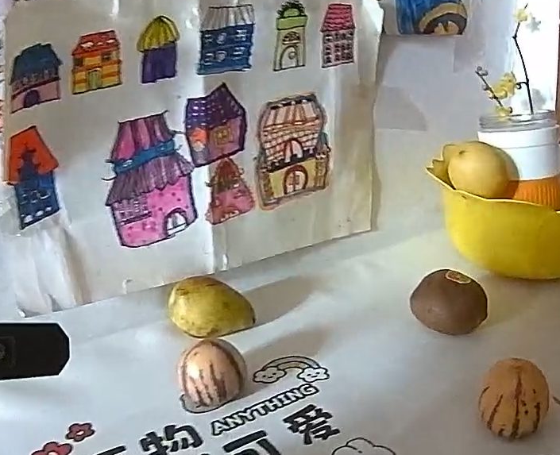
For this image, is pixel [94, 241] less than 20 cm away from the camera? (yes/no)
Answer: No
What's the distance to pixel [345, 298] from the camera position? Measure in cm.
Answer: 55.6
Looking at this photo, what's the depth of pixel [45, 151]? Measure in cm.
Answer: 45.3
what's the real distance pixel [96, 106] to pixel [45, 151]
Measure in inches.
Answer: 2.1
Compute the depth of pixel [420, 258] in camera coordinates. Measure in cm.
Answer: 61.9
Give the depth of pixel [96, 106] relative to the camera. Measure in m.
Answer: 0.460
